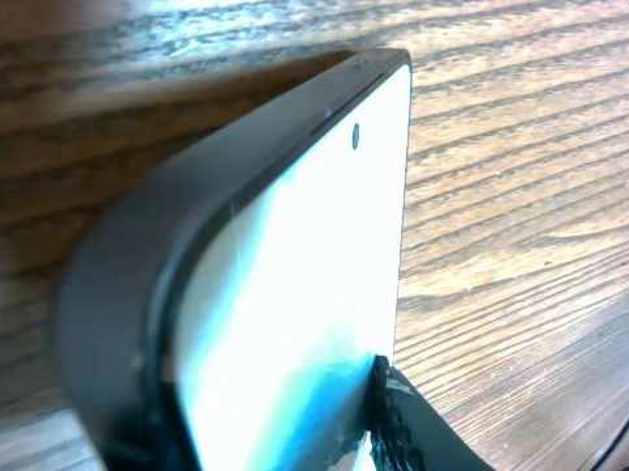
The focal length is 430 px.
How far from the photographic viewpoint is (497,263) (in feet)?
0.448

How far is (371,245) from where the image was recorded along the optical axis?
0.084 m

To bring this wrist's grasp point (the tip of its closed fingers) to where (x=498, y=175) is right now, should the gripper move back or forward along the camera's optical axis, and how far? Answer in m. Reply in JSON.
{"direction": "forward", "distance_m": 0.022}

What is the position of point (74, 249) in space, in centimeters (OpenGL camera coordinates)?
(-3.9, -0.2, -6.9)

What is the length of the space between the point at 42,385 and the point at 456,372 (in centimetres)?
13.0

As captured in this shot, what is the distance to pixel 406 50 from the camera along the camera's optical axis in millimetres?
84

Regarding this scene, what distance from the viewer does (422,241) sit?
0.369 ft

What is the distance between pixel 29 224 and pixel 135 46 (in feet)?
0.102

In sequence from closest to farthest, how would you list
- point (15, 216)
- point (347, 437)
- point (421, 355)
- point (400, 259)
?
1. point (15, 216)
2. point (347, 437)
3. point (400, 259)
4. point (421, 355)

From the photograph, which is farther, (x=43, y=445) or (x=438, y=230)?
(x=438, y=230)

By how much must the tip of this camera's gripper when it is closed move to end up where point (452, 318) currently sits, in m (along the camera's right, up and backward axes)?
(0.044, 0.007, -0.042)

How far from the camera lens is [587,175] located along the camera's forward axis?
0.141 meters

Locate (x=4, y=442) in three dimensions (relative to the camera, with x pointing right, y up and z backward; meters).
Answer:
(-0.057, -0.038, -0.079)

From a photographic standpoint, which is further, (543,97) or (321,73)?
(543,97)

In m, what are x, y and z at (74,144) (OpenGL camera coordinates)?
(-0.035, 0.013, -0.063)

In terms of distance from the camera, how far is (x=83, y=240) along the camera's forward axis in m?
0.069

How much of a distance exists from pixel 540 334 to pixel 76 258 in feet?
0.586

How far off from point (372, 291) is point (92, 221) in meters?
0.053

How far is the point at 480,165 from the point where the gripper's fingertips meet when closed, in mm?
69

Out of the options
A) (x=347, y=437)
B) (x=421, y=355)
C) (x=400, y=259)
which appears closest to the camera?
(x=347, y=437)

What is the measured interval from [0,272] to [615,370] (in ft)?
1.063

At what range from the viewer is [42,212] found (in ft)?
0.213

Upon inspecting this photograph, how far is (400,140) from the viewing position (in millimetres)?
88

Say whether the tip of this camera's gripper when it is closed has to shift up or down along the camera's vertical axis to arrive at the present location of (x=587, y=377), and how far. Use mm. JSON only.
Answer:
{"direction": "down", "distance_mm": 49}

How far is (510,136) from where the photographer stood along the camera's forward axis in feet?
0.367
